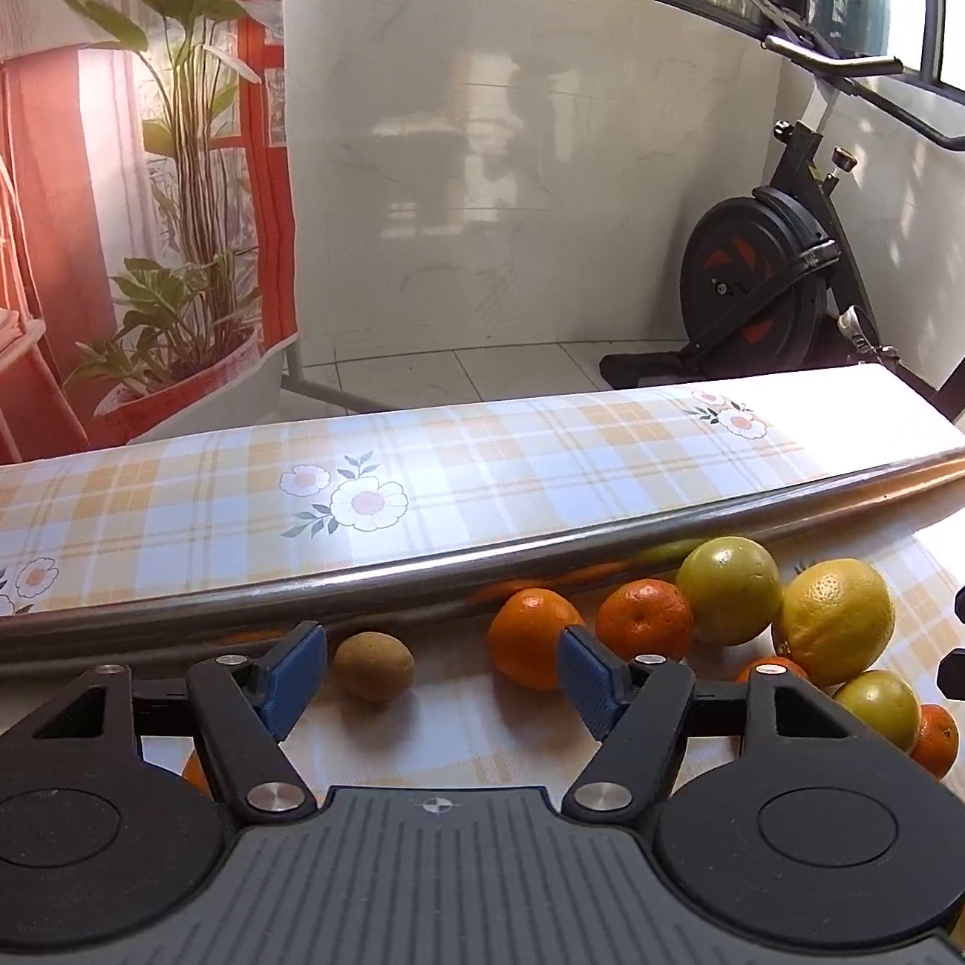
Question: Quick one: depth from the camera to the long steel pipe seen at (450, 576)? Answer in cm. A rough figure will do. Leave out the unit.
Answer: 21

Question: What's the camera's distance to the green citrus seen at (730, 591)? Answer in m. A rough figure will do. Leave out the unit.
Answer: 0.20

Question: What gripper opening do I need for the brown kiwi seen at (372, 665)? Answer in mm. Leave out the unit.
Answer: 29

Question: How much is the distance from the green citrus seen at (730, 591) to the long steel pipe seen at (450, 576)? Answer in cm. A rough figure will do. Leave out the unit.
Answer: 11

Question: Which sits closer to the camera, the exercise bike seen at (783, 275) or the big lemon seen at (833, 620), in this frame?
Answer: big lemon

